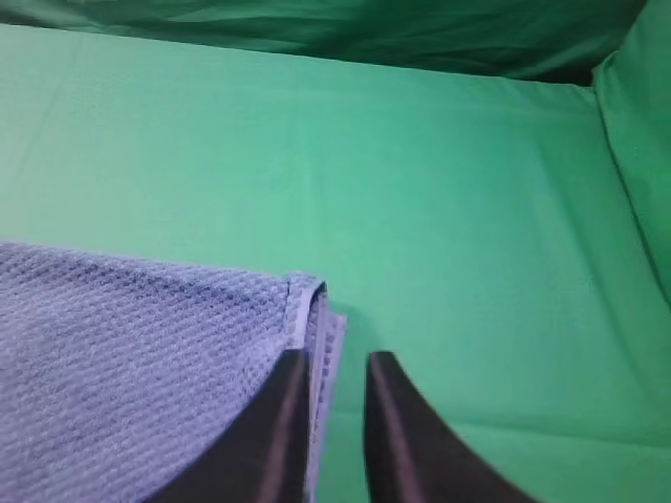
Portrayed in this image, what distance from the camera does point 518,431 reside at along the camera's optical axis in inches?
14.42

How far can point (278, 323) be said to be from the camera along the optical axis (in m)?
0.363

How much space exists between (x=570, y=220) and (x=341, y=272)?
0.208 m

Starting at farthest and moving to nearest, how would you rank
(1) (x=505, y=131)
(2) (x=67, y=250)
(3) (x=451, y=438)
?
(1) (x=505, y=131), (2) (x=67, y=250), (3) (x=451, y=438)

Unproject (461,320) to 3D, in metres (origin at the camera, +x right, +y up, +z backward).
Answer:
(0.099, -0.064, -0.405)

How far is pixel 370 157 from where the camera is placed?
1.573 ft

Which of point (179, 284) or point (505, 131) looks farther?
point (505, 131)

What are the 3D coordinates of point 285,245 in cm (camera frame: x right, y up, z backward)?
(-4.2, -0.6, -43.0)

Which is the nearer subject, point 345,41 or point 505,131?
point 505,131

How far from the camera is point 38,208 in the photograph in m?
0.437

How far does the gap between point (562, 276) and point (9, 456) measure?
16.30 inches

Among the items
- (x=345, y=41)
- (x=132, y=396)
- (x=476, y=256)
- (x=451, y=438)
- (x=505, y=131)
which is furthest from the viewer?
(x=345, y=41)

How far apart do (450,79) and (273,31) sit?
19.4 centimetres

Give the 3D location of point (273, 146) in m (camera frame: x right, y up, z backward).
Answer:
(-0.058, 0.086, -0.481)

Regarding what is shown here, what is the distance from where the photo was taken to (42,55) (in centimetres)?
52.7

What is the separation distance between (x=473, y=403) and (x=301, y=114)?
302mm

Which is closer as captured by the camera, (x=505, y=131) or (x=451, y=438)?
(x=451, y=438)

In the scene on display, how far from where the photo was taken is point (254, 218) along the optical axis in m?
0.441

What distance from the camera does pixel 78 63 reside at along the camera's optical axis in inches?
20.58

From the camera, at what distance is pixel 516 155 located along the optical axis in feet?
1.598

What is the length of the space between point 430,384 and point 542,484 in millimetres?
96

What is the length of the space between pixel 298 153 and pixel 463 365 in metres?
0.235

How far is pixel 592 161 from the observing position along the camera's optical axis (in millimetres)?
487
